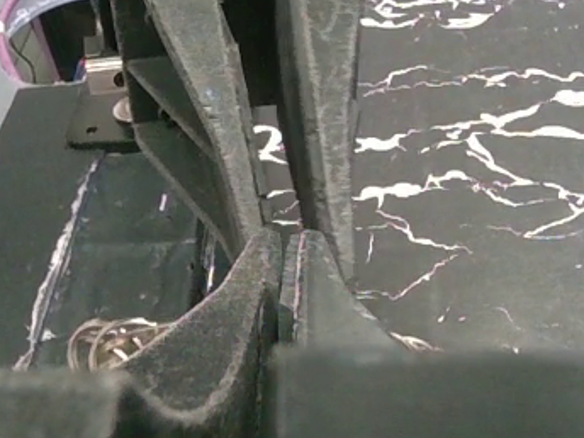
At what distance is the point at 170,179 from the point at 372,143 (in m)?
0.200

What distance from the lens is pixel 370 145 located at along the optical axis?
14.90 inches

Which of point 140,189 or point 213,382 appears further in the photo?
point 140,189

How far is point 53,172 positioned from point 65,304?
3.38 inches

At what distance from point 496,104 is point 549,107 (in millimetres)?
27

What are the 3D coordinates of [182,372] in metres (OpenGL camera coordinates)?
(-0.011, -0.016, -0.078)

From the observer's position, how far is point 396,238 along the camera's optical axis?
339mm

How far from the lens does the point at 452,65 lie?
0.409 metres

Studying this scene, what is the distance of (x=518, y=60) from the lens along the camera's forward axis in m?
0.405

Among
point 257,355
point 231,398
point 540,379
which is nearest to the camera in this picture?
point 540,379

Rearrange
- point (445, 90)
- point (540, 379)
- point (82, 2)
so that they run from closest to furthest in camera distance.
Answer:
1. point (540, 379)
2. point (445, 90)
3. point (82, 2)

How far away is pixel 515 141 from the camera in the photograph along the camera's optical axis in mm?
367

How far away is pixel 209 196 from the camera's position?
181mm

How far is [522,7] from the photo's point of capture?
43.6cm

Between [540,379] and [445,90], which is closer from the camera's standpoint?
[540,379]

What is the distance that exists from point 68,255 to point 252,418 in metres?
0.288

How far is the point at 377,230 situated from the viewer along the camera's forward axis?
0.343 metres

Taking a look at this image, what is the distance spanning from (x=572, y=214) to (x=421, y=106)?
102 millimetres

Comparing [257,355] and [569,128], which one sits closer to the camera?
[257,355]

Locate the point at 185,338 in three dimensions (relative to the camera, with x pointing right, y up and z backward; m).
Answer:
(-0.013, -0.014, -0.090)

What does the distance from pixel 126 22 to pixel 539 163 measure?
0.238 meters

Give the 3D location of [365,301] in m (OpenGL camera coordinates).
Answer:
(0.032, -0.035, -0.320)

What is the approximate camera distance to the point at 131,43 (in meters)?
0.188
